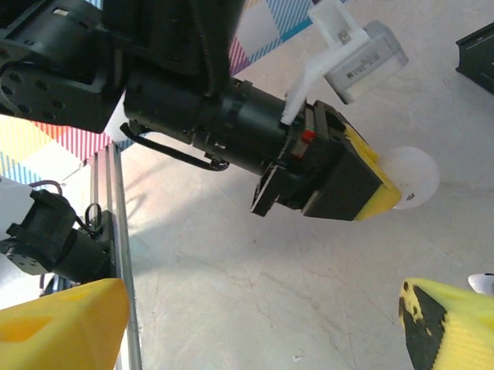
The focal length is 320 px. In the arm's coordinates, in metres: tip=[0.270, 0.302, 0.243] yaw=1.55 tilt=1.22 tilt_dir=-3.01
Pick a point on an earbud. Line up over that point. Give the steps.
Earbud: pixel (491, 282)
Going straight down, the gripper lands: below the image
Offset right in the image ~ 0.113 m
Offset up in the image ~ 0.070 m
Image right, in the arm's axes = (cos(yaw), sin(yaw)) = (cos(1.55), sin(1.55)) = (0.021, 1.000)
Image up, in the arm's axes = (-sin(yaw), cos(yaw)) = (-1.000, 0.021)
Move = offset right * image right + offset up * image up = 0.113 * (0.021, 1.000) + 0.070 * (-1.000, 0.021) = (-0.068, 0.114) m
New position = tip + move = (0.270, 0.302) + (-0.068, 0.114) = (0.202, 0.416) m
Distance to move = sqrt((-0.068)**2 + 0.114**2) = 0.133 m
Lined up to begin with (within 0.02 m)? 0.133 >= 0.02, so no
